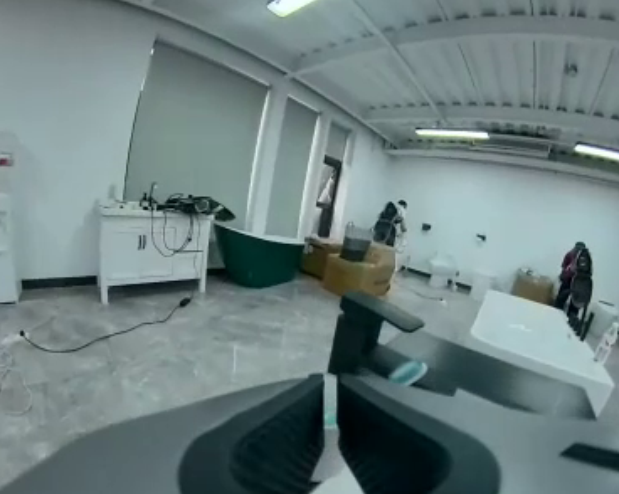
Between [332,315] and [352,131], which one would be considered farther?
[352,131]

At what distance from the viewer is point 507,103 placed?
2535 mm

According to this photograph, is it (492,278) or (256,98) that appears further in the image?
(492,278)

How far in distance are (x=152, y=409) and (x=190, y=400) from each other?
0.649 feet

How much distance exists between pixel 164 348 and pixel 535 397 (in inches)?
72.48

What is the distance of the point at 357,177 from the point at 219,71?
10.019 ft

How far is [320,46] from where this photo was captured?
8.305 ft

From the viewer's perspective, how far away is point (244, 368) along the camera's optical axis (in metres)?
1.468

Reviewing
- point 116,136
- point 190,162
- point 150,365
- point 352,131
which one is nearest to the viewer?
point 150,365

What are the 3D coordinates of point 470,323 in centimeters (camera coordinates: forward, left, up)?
(272.5, -198.6, -95.7)

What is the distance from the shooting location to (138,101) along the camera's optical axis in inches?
83.23

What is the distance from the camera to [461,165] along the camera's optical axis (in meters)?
4.370

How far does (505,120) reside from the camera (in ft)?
8.710

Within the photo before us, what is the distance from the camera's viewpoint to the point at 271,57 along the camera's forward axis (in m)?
2.660

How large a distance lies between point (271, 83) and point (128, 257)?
8.970ft

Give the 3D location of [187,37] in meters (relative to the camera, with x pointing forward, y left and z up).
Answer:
(2.174, 1.355, 2.263)

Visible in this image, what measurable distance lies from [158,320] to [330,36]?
126.80 inches

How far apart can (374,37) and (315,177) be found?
7.403 ft

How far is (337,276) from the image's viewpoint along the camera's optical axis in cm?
310.8

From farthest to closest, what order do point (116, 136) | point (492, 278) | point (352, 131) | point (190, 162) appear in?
point (352, 131) → point (492, 278) → point (190, 162) → point (116, 136)

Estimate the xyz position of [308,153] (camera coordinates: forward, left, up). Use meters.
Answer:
(3.934, 0.025, 1.499)

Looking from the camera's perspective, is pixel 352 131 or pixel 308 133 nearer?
pixel 308 133

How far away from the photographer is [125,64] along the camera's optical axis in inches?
72.70
